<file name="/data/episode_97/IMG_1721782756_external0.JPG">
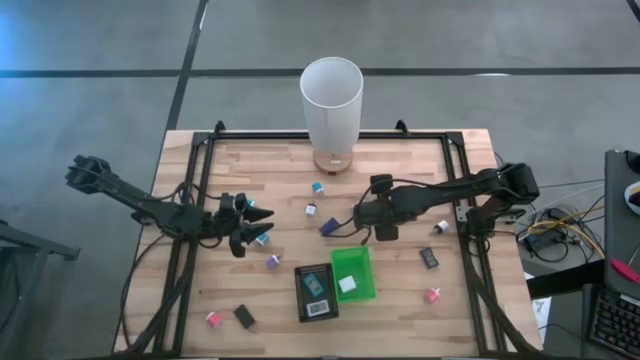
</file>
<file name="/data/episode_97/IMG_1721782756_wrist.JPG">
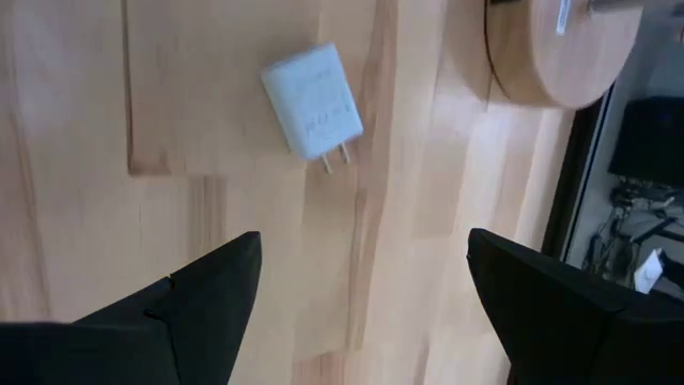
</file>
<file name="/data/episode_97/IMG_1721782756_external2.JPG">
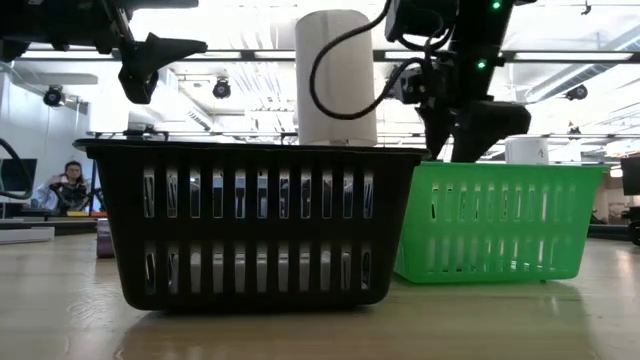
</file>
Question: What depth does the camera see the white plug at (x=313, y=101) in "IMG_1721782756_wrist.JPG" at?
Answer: It's about 16.5 centimeters away.

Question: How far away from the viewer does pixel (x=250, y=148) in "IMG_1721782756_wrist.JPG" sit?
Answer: It's about 17.9 centimeters away.

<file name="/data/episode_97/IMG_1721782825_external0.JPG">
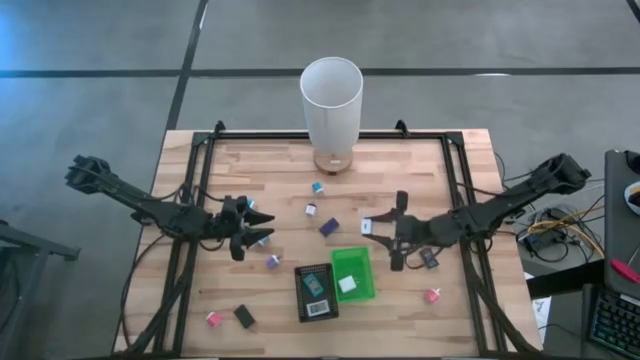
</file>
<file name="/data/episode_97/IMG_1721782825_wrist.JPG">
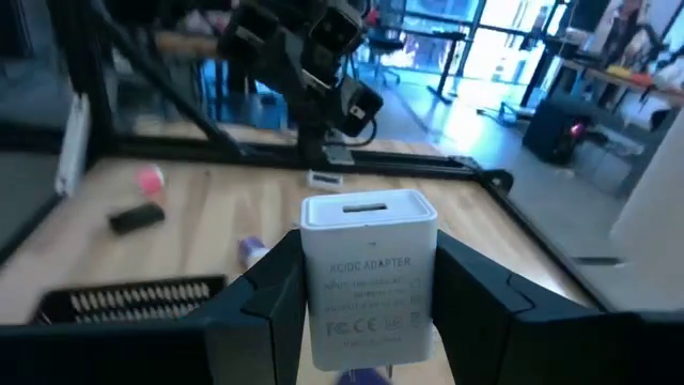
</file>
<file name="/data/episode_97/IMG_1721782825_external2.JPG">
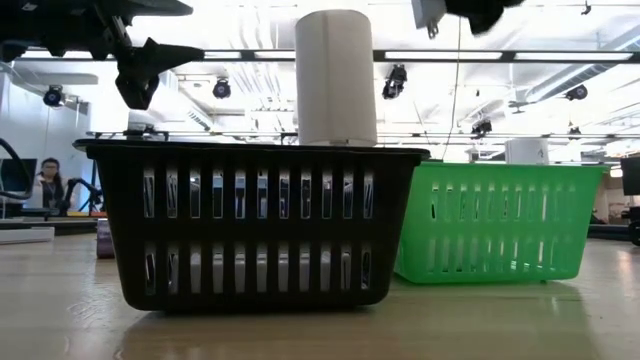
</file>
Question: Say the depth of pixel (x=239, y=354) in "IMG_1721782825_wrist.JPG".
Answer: About 5.0 centimeters.

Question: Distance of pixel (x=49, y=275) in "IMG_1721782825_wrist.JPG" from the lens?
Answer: Roughly 37.6 centimeters.

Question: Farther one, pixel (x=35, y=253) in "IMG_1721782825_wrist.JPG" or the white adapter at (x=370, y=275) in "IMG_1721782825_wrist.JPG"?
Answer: Pixel (x=35, y=253) in "IMG_1721782825_wrist.JPG" lies farther out.

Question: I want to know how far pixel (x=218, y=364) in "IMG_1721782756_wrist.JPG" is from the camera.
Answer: Maybe 7.7 centimeters.

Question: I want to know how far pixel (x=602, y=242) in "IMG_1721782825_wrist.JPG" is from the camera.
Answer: Its depth is about 223.6 centimeters.

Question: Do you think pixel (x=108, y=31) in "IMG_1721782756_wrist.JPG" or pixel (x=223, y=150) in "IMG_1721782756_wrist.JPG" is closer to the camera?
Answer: The nearer one is pixel (x=108, y=31) in "IMG_1721782756_wrist.JPG".

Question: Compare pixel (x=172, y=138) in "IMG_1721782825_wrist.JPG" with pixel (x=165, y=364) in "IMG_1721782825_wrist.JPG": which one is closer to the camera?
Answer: Pixel (x=165, y=364) in "IMG_1721782825_wrist.JPG" sits closer.

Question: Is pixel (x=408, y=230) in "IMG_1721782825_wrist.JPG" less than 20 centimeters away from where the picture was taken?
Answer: yep

